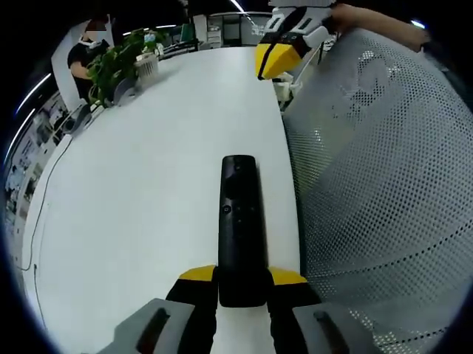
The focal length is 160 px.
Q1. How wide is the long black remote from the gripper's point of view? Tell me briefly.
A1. Approximately 0.04 metres.

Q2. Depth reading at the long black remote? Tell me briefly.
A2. 0.11 metres or so.

